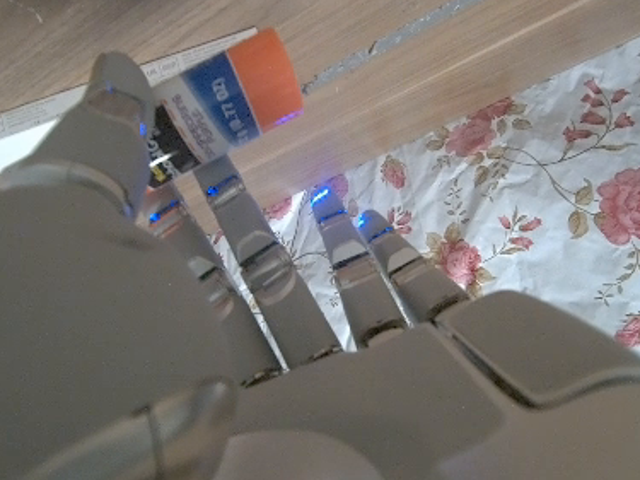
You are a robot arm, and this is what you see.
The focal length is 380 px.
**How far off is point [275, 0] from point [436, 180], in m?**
Roughly 0.355 m in a straight line.

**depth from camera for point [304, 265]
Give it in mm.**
581 mm.

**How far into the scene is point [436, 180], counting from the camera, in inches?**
Its depth is about 20.6 in.

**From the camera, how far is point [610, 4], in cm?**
The camera is 37.1 cm from point [610, 4].

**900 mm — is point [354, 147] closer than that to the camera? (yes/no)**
yes

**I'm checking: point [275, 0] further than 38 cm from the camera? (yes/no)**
no

